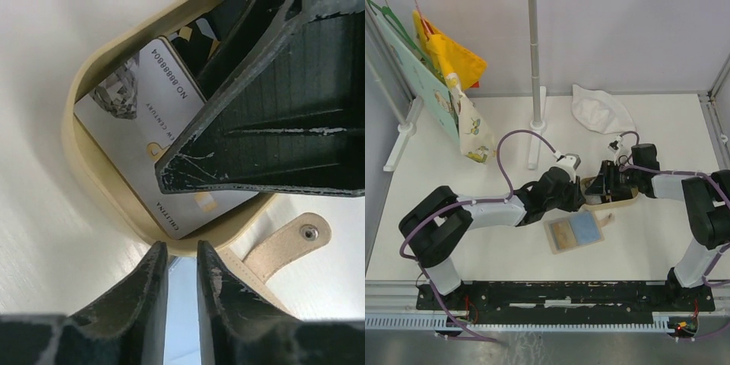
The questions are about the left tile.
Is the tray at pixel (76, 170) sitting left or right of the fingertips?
left
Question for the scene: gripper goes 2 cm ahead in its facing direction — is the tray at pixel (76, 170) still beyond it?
yep
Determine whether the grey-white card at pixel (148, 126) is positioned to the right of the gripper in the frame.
nope
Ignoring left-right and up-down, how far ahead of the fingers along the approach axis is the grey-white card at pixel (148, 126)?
about 0.056 m
